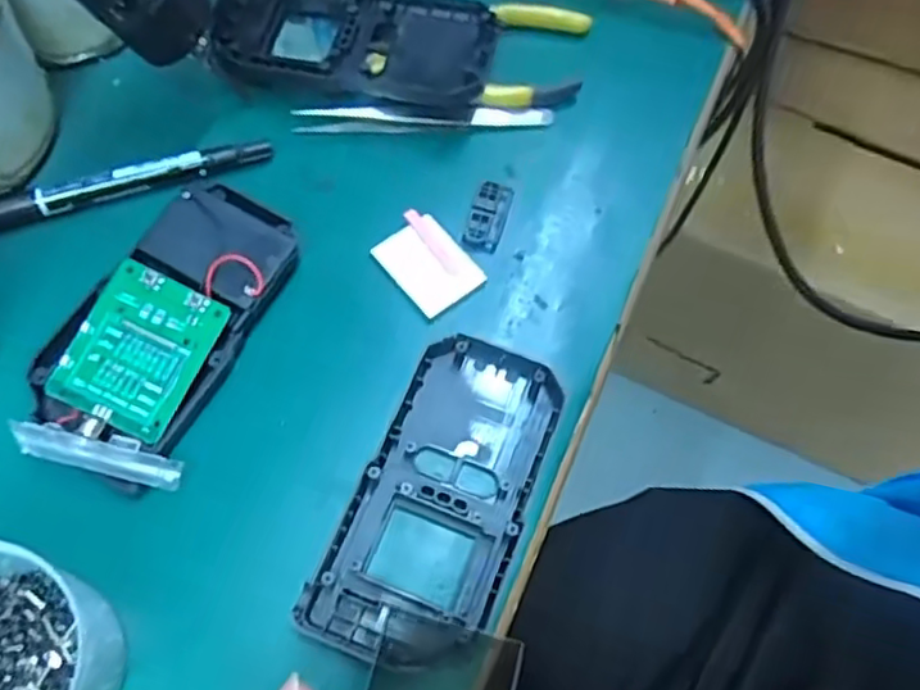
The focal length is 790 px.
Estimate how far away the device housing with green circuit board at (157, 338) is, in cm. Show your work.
Edges: (233, 190), (80, 469)
True size ~ 11.4 cm
Apparent size = sqrt((233 - 80)**2 + (469 - 190)**2) = 318 px
Depth = focal length * true size / apparent size = 790 * 11.4 / 318 = 28.3 cm
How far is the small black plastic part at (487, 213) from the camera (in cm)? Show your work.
Edges: (499, 183), (476, 253)
True size ~ 2.9 cm
Apparent size = sqrt((499 - 476)**2 + (253 - 183)**2) = 74 px
Depth = focal length * true size / apparent size = 790 * 2.9 / 74 = 31.0 cm
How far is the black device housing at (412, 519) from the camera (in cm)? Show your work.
Edges: (510, 352), (365, 662)
True size ~ 11.8 cm
Apparent size = sqrt((510 - 365)**2 + (662 - 352)**2) = 342 px
Depth = focal length * true size / apparent size = 790 * 11.8 / 342 = 27.3 cm
